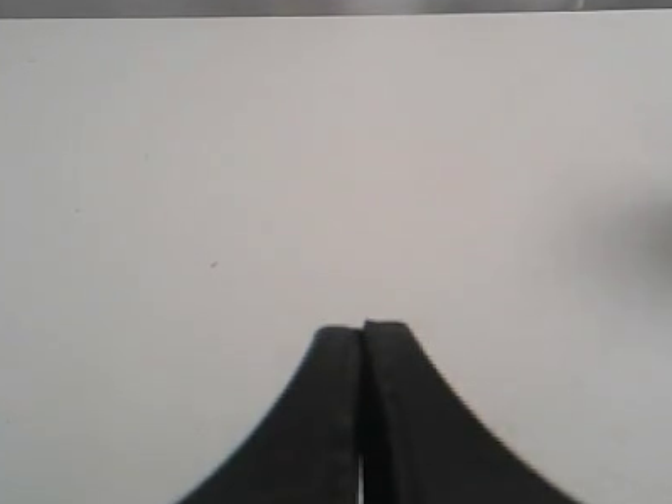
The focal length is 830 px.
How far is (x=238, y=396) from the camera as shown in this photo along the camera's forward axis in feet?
1.146

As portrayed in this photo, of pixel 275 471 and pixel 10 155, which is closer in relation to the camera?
pixel 275 471

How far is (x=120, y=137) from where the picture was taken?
49.5cm

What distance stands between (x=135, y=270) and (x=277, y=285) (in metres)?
0.071

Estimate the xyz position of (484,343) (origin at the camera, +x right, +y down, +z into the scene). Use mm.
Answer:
(65, 40, 367)

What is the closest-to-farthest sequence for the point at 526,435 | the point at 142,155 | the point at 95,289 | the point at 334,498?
the point at 334,498, the point at 526,435, the point at 95,289, the point at 142,155

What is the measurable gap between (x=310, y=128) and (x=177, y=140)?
7.9cm

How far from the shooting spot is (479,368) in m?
0.357

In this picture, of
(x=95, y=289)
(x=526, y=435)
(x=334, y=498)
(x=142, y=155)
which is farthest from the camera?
(x=142, y=155)

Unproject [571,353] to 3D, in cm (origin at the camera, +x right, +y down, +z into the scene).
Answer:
(10.2, 4.4, 36.2)

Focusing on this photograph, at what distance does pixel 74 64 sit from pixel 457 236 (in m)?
0.304

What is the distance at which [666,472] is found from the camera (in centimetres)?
32.5

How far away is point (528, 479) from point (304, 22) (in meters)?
0.569

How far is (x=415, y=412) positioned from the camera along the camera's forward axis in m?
0.091

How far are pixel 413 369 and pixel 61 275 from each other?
338 millimetres

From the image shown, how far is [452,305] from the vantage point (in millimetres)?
383

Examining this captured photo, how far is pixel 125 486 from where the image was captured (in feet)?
1.062

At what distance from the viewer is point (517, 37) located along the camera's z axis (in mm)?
579

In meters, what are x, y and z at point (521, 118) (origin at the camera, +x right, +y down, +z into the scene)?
(0.113, -0.081, 0.499)

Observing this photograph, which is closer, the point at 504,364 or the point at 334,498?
the point at 334,498

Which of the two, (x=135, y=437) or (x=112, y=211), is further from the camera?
(x=112, y=211)

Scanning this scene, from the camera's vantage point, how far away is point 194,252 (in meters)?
0.417

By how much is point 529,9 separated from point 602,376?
0.408 metres
